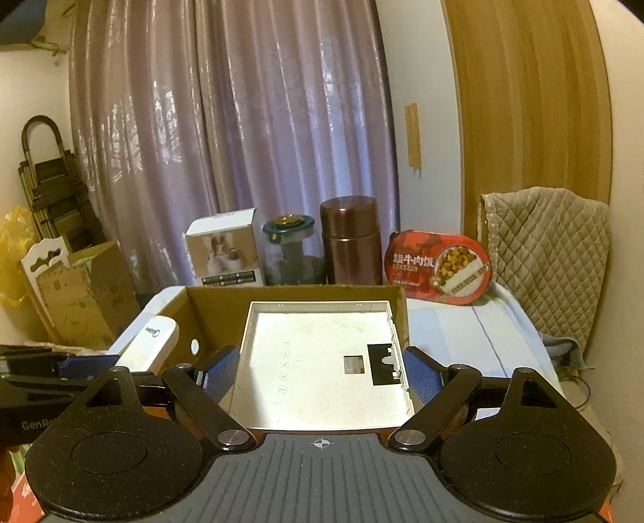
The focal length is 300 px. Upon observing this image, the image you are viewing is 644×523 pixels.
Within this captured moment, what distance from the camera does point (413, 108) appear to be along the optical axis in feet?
2.621

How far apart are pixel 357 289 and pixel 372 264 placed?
0.185m

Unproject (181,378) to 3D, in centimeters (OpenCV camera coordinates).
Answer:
(-4.3, 3.1, 8.2)

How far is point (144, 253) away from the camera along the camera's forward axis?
1.612m

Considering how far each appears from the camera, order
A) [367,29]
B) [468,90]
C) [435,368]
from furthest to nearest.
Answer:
[367,29] > [468,90] > [435,368]

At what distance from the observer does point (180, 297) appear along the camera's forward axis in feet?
1.411

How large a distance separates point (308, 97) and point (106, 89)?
1217mm

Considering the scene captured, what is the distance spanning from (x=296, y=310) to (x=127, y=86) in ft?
5.840

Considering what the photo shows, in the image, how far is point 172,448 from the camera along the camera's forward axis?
0.049m

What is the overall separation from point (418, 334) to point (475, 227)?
29.9 cm

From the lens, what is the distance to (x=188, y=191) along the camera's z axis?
1434mm

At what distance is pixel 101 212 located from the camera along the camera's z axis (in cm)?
151.9

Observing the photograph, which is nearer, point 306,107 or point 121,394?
point 121,394

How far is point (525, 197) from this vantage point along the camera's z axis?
1.684ft

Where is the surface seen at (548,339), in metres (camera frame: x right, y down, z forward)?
(0.571, 0.153, 0.586)

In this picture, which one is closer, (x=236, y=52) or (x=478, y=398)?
(x=478, y=398)

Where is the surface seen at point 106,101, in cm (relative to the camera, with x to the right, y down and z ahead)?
(-124.0, -102.5, 118.1)

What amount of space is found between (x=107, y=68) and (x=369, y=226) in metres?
1.825

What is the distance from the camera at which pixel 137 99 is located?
3.899ft

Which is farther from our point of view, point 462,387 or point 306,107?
point 306,107

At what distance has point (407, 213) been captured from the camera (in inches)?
47.08

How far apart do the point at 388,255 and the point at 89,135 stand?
1.911 metres

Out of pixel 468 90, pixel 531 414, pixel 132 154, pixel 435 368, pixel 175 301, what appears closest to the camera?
pixel 531 414
